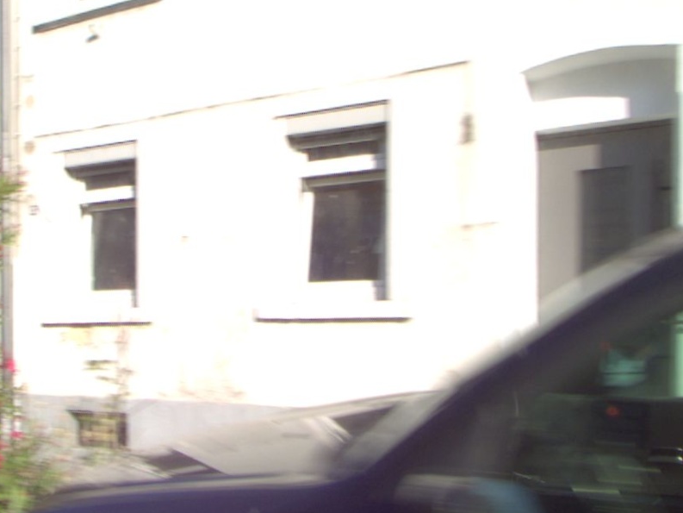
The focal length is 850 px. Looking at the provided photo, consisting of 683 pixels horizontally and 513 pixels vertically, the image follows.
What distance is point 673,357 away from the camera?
5.15 feet

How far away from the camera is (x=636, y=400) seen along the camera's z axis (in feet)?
5.19

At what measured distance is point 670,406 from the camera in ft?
4.92

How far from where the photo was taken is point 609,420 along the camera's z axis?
1562mm

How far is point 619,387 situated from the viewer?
152cm

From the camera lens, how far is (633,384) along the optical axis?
151cm

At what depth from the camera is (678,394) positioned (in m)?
1.51
